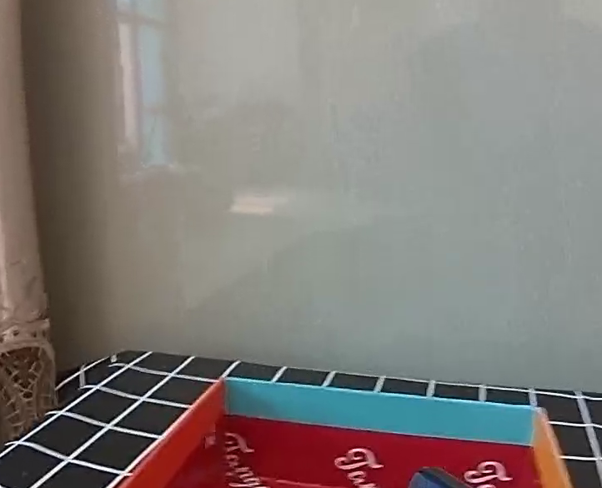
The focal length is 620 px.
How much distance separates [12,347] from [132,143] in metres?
0.216

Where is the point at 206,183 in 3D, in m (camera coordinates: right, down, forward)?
(-0.081, -0.053, 0.538)

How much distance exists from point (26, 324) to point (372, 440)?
35.4cm

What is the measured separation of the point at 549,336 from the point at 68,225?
45.1cm

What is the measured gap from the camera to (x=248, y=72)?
0.513m

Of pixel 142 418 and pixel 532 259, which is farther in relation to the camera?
pixel 532 259

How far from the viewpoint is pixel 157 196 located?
551 millimetres

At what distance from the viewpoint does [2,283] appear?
0.506m

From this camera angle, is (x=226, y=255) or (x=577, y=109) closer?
(x=577, y=109)

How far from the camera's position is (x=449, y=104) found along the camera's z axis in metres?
0.478

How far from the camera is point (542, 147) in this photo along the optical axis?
465 millimetres

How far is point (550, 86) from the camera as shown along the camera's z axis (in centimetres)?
45.5

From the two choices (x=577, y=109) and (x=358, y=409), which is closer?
(x=358, y=409)

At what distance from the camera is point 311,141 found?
51.0cm

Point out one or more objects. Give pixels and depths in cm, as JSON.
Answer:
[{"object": "red-lined cardboard box", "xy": [382, 418], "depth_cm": 30.6}]

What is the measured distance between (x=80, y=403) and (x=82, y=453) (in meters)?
0.070

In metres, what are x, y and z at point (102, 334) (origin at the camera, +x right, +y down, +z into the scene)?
(-0.195, 0.088, 0.587)

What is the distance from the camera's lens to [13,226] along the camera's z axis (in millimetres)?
504
